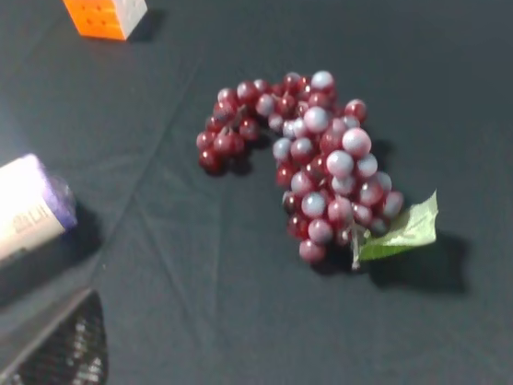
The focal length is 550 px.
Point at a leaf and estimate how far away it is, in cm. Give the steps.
Position in the image: (412, 229)
Edge pixels: (360, 258), (436, 216)
Apparent span = sqrt((436 - 360)^2 + (258 - 216)^2) = 87 px
True span: about 6.0 cm
Distance from the camera = focal length * true span / apparent span = 550 * 6.0 / 87 = 37.9 cm
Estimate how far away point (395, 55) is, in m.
0.555
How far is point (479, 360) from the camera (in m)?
0.362
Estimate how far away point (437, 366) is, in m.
0.362
